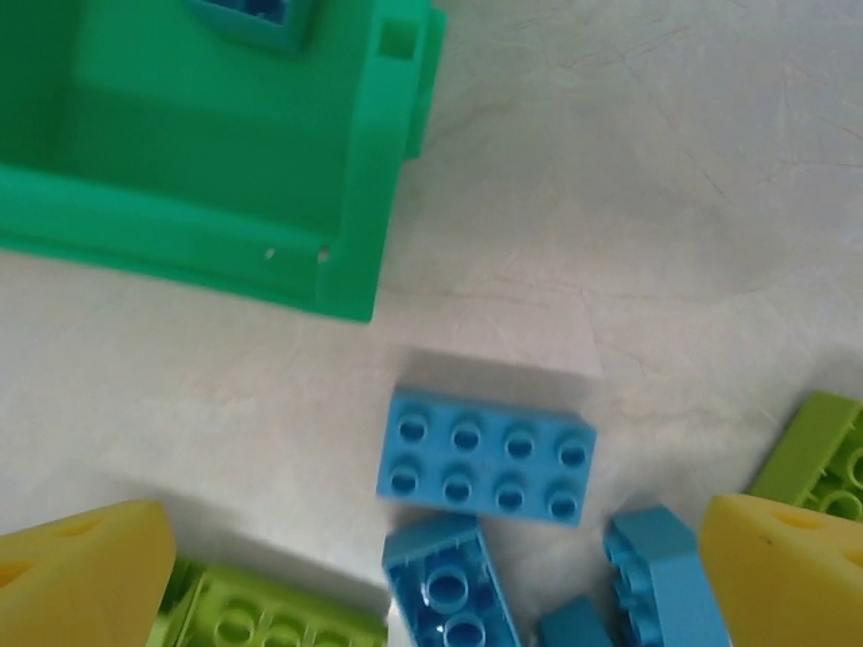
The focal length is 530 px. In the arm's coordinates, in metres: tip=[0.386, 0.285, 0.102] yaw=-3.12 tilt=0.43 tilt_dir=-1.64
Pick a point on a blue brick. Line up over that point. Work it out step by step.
Blue brick: pixel (456, 454)
Going straight down, the gripper lands at: (423, 436)
Error right in the picture ≈ 0.010 m
Error up in the picture ≈ -0.006 m
Picture right, in the arm's axes = (cos(yaw), sin(yaw)) = (cos(-3.12), sin(-3.12)) = (-1.000, -0.022)
Picture up, in the arm's axes = (-sin(yaw), cos(yaw)) = (0.022, -1.000)
Move = error right × picture right + error up × picture up = 0.010 × (-1.000, -0.022) + (-0.006) × (0.022, -1.000) = (-0.010, 0.006) m
New position = tip + move = (0.386, 0.285) + (-0.010, 0.006) = (0.376, 0.291) m
Length of the move = √((-0.010)² + 0.006²) = 0.012 m
Lined up to begin with (within 0.02 m)? 0.012 < 0.02, so yes
